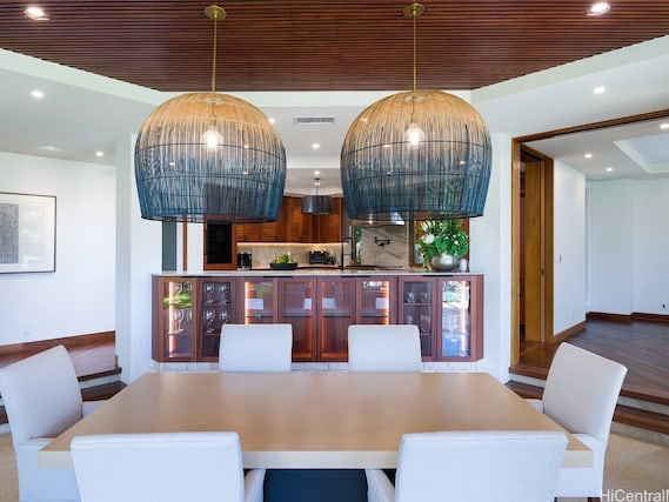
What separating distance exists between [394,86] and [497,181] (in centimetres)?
158

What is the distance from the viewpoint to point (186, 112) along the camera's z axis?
1589 mm

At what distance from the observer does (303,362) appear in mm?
4186

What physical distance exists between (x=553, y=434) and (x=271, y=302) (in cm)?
329

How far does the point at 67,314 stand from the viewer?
17.1 feet

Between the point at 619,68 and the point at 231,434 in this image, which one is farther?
the point at 619,68

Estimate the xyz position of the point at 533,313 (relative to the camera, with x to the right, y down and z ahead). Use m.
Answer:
(2.64, 0.83, 5.46)

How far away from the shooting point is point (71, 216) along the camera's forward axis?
521 cm

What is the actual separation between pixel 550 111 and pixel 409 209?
107 inches

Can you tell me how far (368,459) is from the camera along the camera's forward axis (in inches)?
54.2

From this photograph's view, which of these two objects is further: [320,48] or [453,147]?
[320,48]

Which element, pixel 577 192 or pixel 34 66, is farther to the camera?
pixel 577 192

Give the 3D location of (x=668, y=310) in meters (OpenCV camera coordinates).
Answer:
(5.51, 0.99, 6.86)

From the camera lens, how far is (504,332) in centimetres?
426

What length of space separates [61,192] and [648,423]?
667 centimetres

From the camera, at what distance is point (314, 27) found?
8.22ft

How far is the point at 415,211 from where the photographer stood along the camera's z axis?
1.65 meters

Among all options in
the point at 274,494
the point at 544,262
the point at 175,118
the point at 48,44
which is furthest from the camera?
the point at 544,262

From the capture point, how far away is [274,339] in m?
2.57

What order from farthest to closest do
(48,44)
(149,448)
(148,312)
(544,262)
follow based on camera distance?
1. (544,262)
2. (148,312)
3. (48,44)
4. (149,448)

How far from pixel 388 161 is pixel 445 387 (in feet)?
3.96

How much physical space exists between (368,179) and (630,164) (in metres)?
6.02

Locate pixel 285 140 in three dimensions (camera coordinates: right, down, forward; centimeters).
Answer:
(-56, -124, 449)
